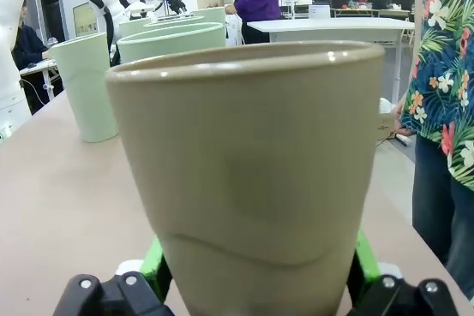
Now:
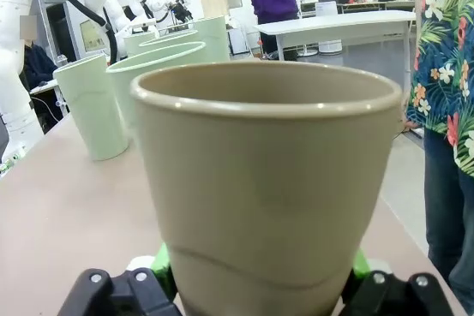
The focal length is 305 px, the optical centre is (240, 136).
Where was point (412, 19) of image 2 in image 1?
[405, 28]
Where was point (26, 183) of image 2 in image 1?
[10, 164]
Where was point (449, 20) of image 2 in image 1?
[452, 30]
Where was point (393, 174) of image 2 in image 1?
[377, 180]
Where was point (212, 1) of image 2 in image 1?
out of view
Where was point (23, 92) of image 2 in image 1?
[14, 70]
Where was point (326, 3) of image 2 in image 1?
[319, 7]
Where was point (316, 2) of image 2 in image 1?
[310, 5]
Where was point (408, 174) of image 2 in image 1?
[391, 181]
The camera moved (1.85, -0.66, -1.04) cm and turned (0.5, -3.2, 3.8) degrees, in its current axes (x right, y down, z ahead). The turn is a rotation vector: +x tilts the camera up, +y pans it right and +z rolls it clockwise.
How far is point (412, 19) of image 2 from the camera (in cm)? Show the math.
Match in image 1: (405, 28)
Lens distortion: too large to triangulate
Depth ≈ 159.8 cm
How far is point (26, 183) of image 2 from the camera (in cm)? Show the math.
Match in image 1: (10, 164)
Lens distortion: too large to triangulate
Depth ≈ 42.9 cm
